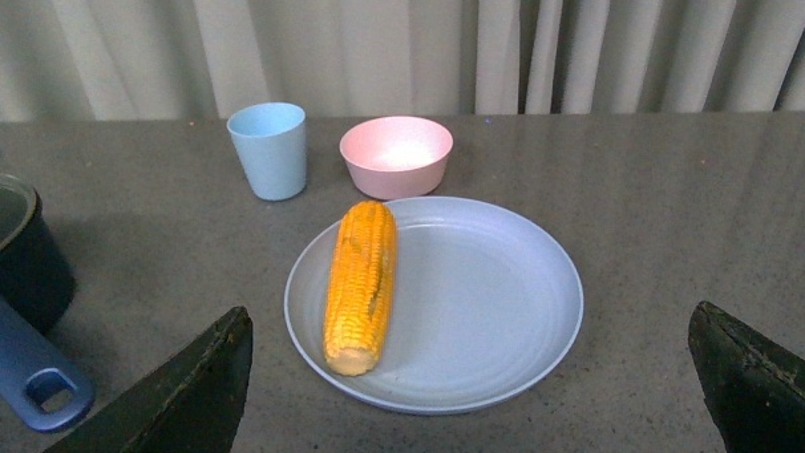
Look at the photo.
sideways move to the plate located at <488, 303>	4.0 centimetres right.
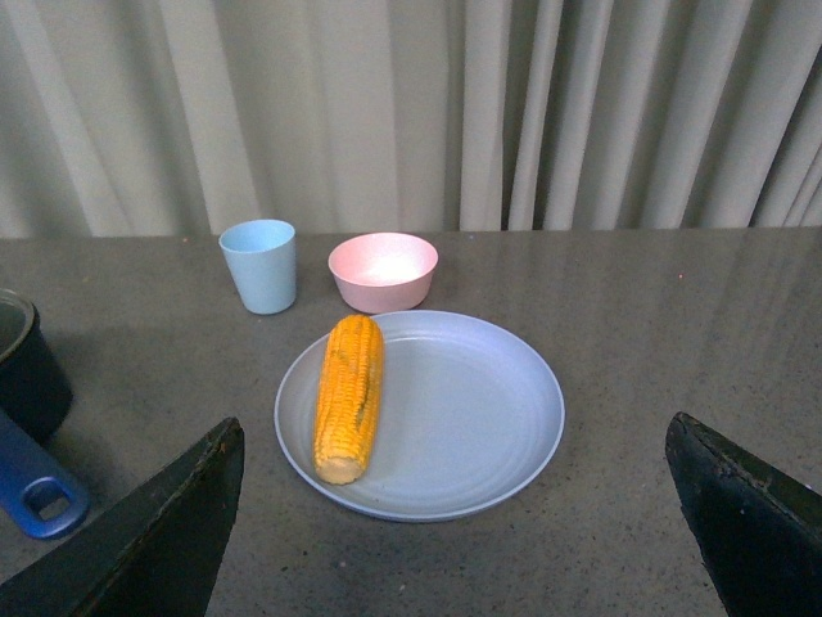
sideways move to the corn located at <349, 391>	5.4 centimetres left.
